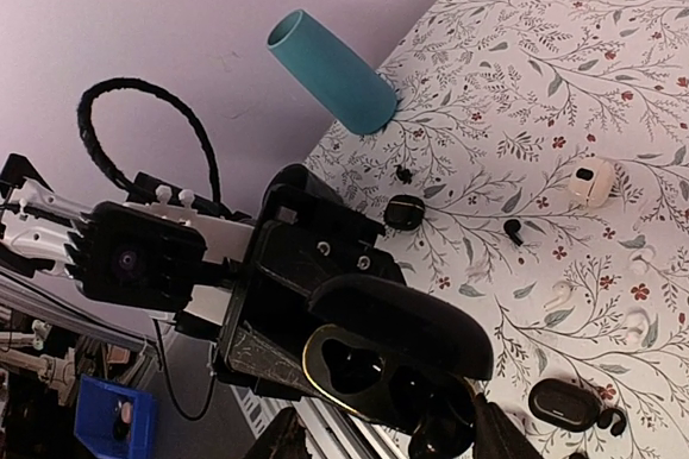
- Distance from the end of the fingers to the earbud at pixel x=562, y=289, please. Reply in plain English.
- Around 0.318 meters, I'd say.
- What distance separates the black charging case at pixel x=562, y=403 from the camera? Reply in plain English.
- About 0.300 meters.
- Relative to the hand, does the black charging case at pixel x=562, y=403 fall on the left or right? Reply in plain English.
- The black charging case at pixel x=562, y=403? right.
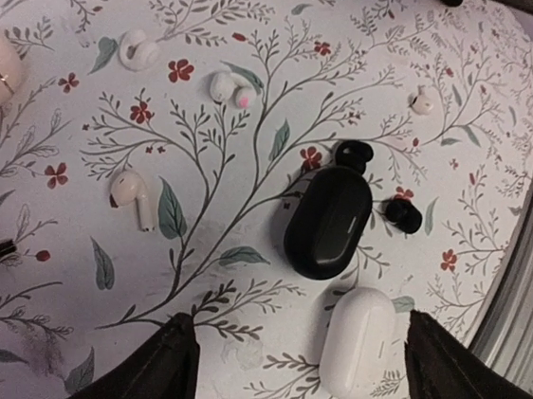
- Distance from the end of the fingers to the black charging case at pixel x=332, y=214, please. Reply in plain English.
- Around 0.078 meters, I'd say.
